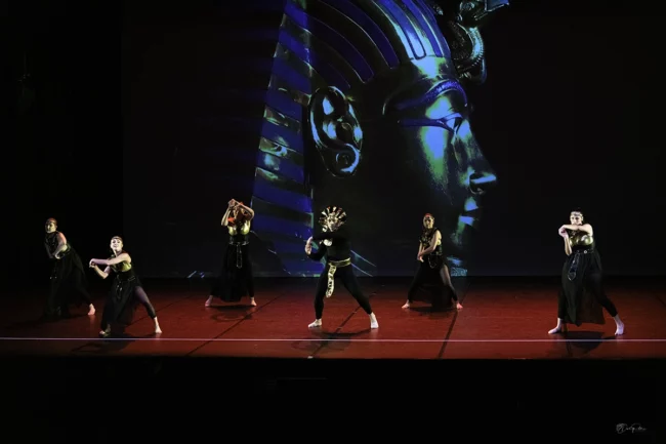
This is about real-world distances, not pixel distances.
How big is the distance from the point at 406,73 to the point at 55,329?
6.44 m

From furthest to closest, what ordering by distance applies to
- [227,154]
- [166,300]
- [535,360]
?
[227,154] > [166,300] > [535,360]

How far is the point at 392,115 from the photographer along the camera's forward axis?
43.9 feet

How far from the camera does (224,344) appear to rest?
842 centimetres

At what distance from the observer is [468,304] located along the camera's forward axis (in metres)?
10.9

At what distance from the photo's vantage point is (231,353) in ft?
26.0

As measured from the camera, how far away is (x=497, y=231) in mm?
13406

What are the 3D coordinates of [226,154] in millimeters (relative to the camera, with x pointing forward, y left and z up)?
(13781, 1642, 1047)

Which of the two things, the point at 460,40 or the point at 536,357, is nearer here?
the point at 536,357

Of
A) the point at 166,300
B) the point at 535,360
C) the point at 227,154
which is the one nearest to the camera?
the point at 535,360

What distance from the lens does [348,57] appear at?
43.9 ft

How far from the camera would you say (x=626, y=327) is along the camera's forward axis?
902 cm

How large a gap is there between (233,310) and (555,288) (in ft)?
14.9

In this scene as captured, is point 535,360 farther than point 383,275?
No

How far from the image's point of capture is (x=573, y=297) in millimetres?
8578

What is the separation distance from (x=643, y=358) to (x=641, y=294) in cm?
429

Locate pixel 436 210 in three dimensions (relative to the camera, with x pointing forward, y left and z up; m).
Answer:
(13.41, -1.57, 0.17)

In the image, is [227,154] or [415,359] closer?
[415,359]

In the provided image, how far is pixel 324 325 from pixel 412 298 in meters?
1.62

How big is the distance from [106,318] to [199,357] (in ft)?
5.36

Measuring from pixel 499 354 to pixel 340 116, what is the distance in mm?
6549

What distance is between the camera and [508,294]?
38.4 ft

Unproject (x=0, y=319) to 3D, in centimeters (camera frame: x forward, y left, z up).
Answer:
(1029, 384, -112)
